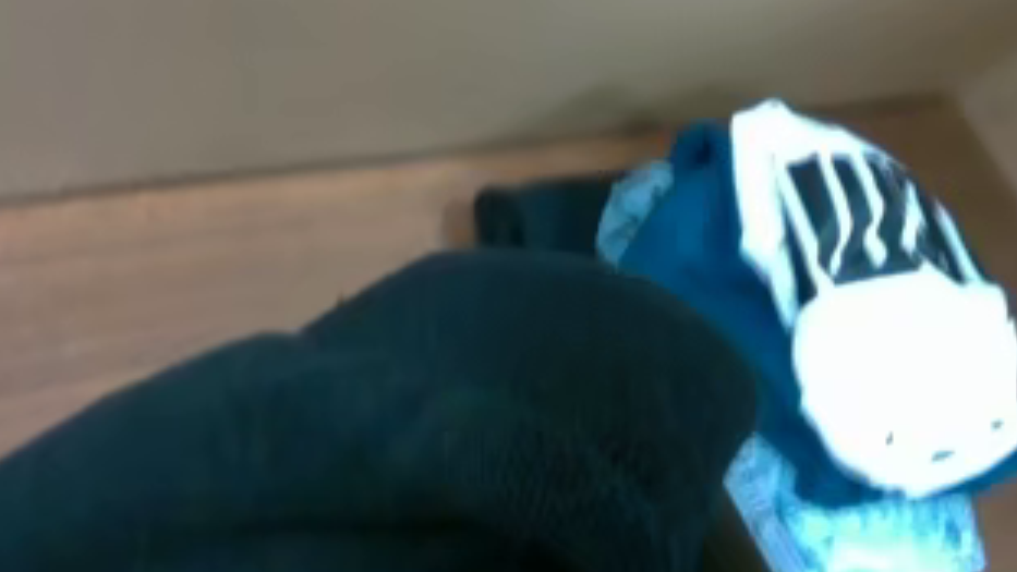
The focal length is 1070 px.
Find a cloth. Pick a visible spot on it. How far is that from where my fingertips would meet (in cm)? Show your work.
Where the fingertips would meet: at (644, 509), depth: about 9.5 cm
Cloth: at (799, 243), depth: about 58.3 cm
Ahead = object depth - fingertip depth = 58.3 - 9.5 = 48.8 cm
Right of the fingertips: about 8.0 cm
Down from the fingertips: about 2.6 cm
Straight-line distance = sqrt(ahead^2 + right^2 + down^2) = sqrt(48.8^2 + 8.0^2 + 2.6^2) = 49.5 cm
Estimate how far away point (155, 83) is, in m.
0.472
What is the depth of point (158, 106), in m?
0.490
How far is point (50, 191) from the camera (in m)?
0.521
